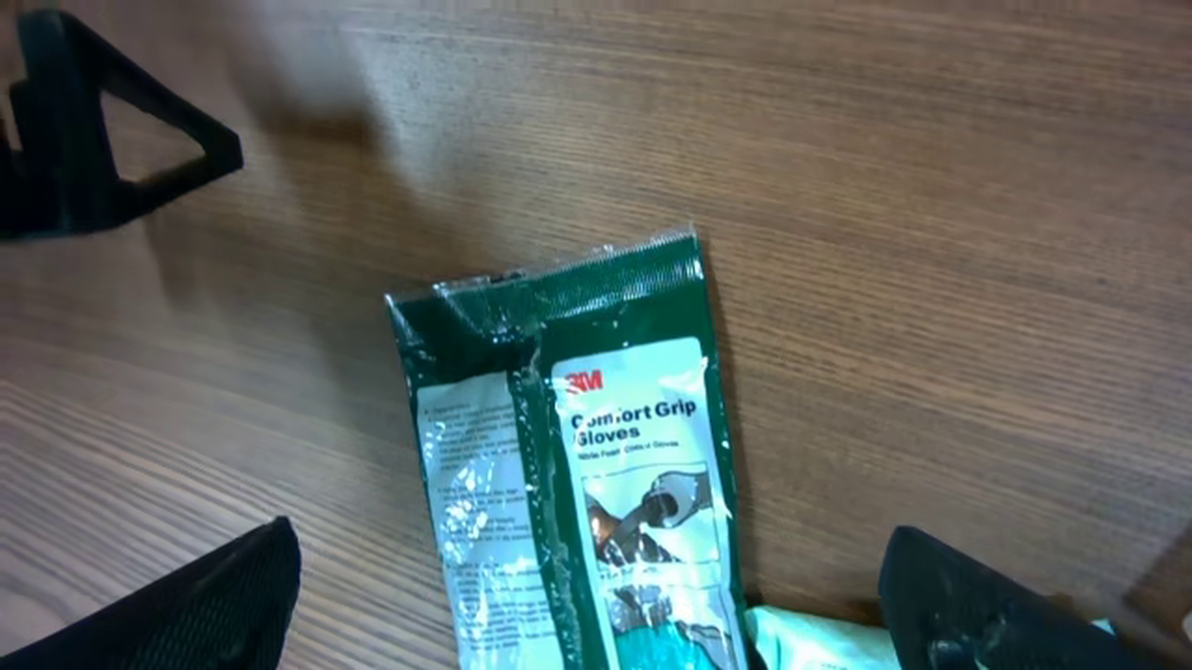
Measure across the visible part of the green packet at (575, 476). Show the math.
Actual size ≈ 13.6 cm
Edge pixels: (428, 506), (728, 446)
Size in the image = sqrt((728 - 428)^2 + (506 - 446)^2) = 306 px
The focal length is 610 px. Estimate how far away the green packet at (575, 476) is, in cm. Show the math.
Depth = focal length * actual size / size in the image = 610 * 13.6 / 306 = 27.1 cm
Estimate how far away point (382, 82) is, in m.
0.278
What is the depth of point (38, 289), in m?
0.338
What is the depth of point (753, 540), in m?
0.243
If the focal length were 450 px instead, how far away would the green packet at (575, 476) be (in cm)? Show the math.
Depth = focal length * actual size / size in the image = 450 * 13.6 / 306 = 20.0 cm
